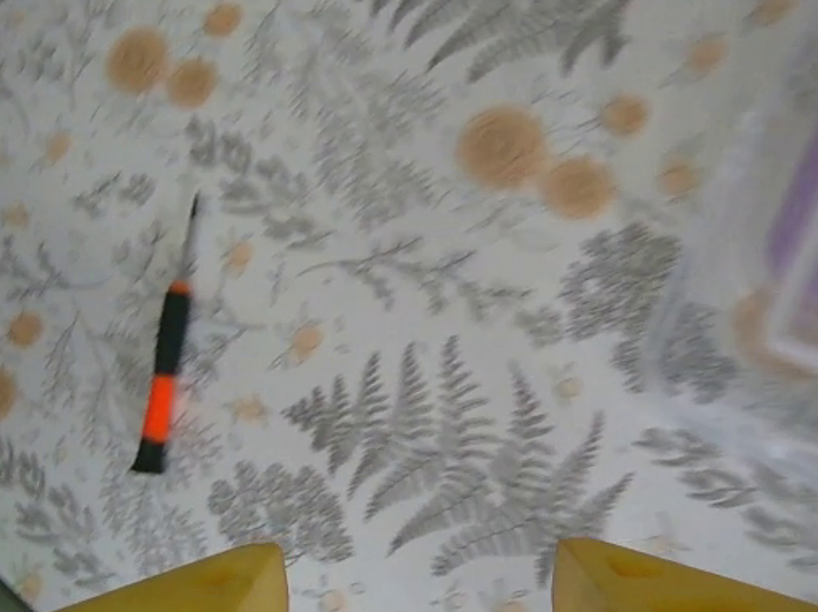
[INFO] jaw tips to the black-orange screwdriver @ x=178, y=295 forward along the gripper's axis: 9 inches
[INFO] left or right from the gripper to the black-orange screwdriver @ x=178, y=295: left
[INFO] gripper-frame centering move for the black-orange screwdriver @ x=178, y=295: left: 5 inches; down: 2 inches
